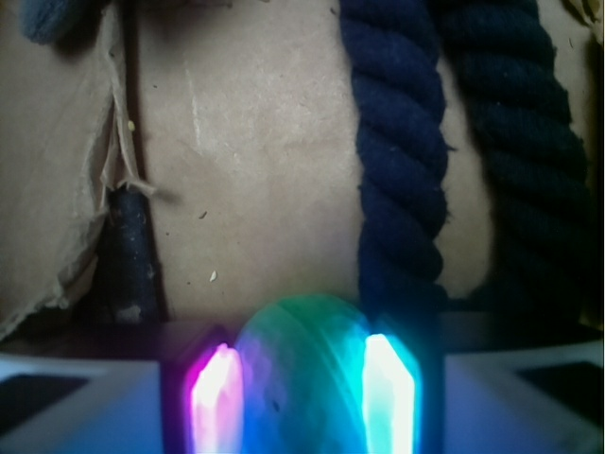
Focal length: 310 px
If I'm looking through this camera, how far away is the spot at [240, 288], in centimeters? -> It's 7.7 cm away.
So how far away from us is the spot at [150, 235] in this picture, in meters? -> It's about 0.077 m away.
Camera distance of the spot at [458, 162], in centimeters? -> It's about 6.8 cm away.
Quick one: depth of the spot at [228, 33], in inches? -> The depth is 2.7 in.
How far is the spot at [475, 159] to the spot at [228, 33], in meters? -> About 0.063 m, straight-line.
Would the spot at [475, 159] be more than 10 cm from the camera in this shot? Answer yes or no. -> no
